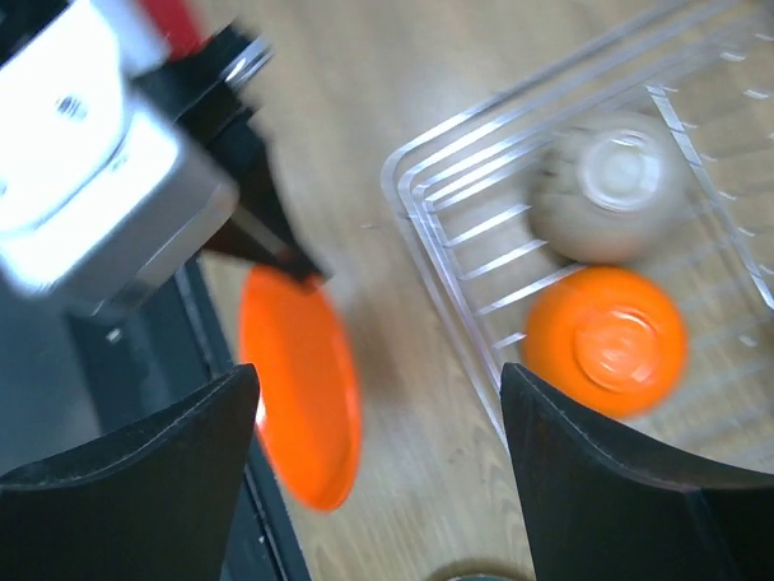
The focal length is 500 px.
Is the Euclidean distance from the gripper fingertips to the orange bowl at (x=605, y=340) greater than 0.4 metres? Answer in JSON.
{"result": false}
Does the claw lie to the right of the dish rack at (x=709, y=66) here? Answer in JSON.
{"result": false}
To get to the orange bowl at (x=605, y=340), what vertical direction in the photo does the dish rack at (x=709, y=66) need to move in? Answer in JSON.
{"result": "down"}
